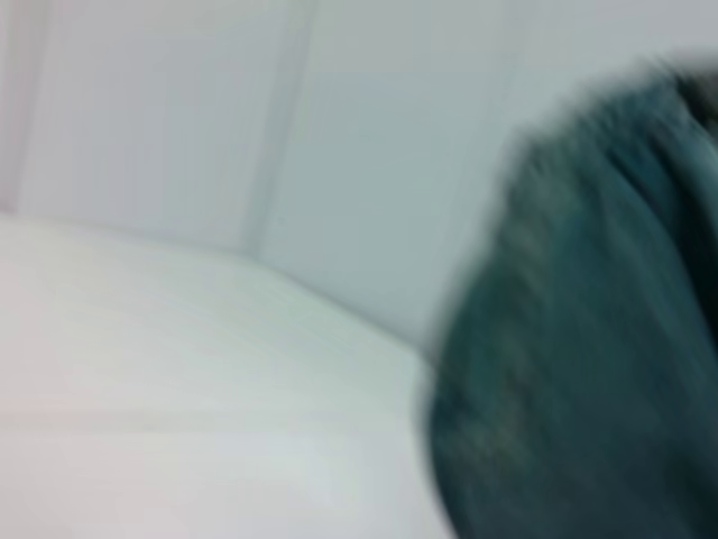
Point 84,417 appears at a camera distance of 40.7 centimeters.
The z-distance from the camera to point 156,392 is 47.4 centimeters.
distance from point 338,78 to point 53,208 is roughly 44.4 centimeters
The distance from the camera to point 696,30 is 70.9 centimeters.
The distance separating point 84,417 and point 445,275 is roughly 56.6 centimeters.
Measured from the camera, point 338,78 is 102.4 centimeters away.
Point 445,275 sits 89.1 centimeters from the camera.
